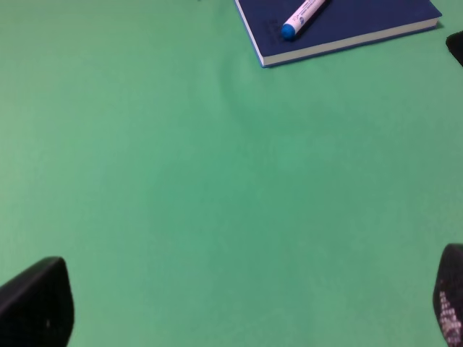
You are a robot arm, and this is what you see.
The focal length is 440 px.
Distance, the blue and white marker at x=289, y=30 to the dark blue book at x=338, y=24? 64 mm.
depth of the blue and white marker 481 mm.
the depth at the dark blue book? 504 mm.
